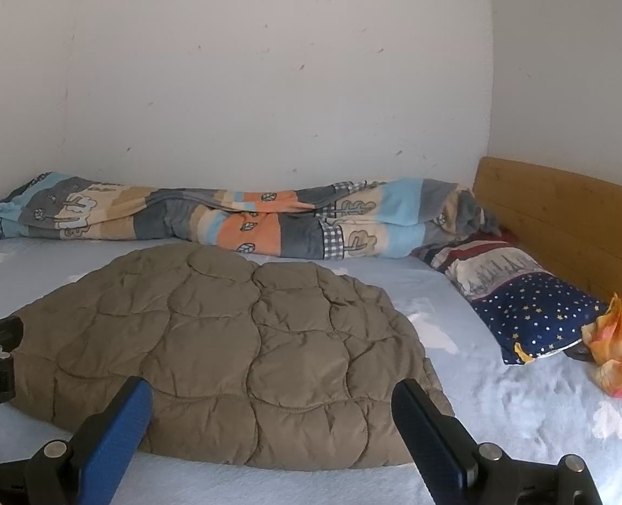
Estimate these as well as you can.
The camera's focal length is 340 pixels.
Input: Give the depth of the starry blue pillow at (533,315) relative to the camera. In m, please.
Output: The distance between the lens and the starry blue pillow at (533,315) is 0.589m.
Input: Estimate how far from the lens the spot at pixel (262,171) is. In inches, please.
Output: From the lens, the spot at pixel (262,171) is about 52.5in away.
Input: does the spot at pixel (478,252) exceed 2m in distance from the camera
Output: No
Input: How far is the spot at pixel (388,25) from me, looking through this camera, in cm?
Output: From the viewpoint of this photo, the spot at pixel (388,25) is 116.9cm away.
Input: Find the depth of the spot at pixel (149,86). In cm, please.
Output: Along the camera's viewing axis, the spot at pixel (149,86) is 116.9cm out.
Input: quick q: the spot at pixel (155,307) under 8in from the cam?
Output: No
